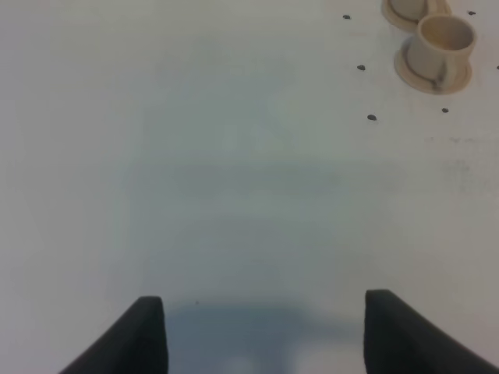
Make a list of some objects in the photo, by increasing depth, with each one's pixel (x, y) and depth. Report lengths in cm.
beige saucer: [463, 77], 44.4 cm
beige cup: [440, 47], 45.0 cm
beige saucer: [407, 25], 48.3 cm

